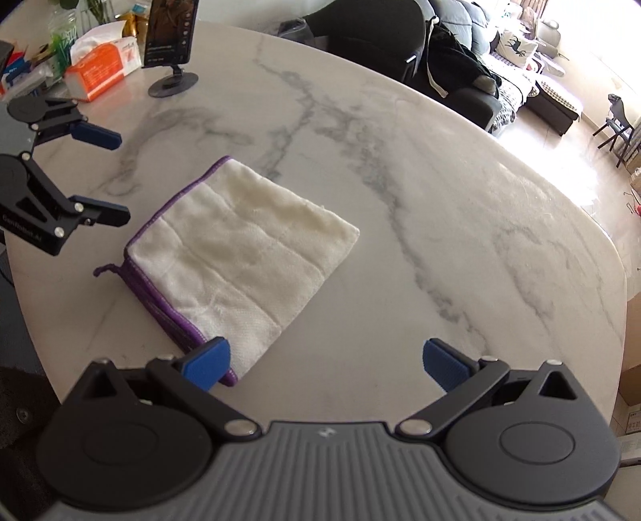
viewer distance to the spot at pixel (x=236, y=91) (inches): 13.7
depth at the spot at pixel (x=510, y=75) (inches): 65.3
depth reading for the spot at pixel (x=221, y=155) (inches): 11.0
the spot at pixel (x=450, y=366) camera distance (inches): 3.9
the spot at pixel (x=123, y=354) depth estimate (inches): 6.9
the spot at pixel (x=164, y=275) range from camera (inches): 7.6
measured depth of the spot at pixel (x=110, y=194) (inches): 9.5
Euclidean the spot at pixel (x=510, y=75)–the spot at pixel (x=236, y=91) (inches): 94.5
